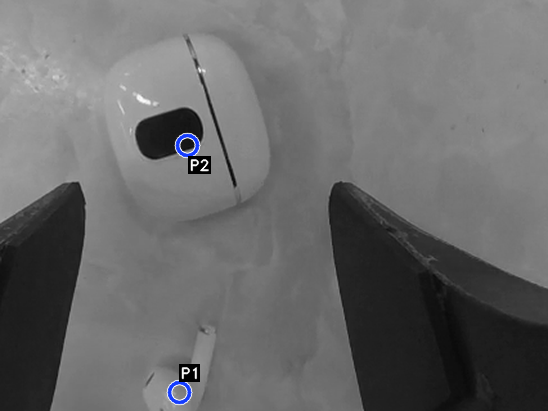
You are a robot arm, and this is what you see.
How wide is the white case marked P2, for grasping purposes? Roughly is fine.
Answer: 43 mm
